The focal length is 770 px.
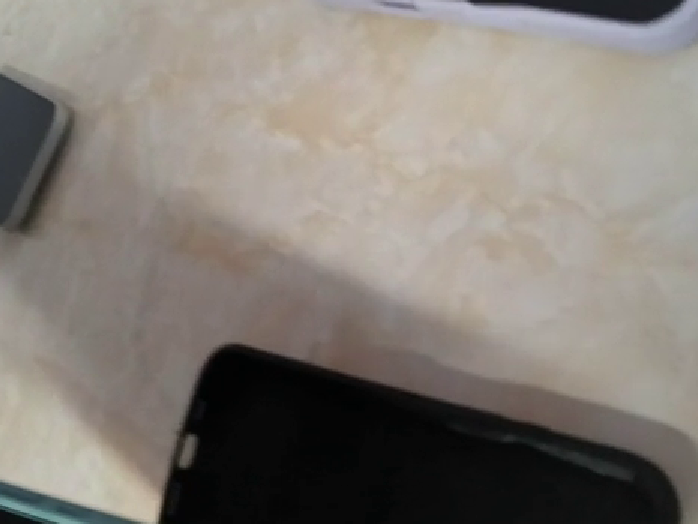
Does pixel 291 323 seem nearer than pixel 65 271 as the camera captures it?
Yes

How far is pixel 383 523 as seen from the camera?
0.621 ft

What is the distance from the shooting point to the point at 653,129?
17.7cm

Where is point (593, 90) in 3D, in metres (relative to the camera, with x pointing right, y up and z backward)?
(0.063, 0.044, -0.190)

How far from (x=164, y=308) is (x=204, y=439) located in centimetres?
6.1

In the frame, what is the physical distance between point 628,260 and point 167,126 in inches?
8.12

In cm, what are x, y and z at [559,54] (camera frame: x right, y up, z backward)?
(5.7, 5.6, -20.0)

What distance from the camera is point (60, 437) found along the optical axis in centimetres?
30.3

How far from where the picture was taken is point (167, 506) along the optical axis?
0.778 ft

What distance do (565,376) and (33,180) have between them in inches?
11.48

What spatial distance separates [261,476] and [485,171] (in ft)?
0.36

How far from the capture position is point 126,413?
27.8 centimetres

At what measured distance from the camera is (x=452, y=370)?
195 mm

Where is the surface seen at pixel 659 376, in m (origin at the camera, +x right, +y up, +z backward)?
(0.068, -0.025, -0.160)

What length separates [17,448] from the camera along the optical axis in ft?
1.07

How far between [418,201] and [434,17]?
0.06 meters

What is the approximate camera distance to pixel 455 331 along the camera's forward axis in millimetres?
197

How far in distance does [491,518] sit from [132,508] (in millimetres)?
146

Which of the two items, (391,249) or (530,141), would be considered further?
(391,249)

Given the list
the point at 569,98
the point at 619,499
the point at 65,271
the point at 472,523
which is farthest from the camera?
the point at 65,271

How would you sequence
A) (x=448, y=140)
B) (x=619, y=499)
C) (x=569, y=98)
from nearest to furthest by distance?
(x=619, y=499) → (x=569, y=98) → (x=448, y=140)

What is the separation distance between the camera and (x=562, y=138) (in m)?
0.19

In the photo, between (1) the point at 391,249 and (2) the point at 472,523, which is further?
(1) the point at 391,249
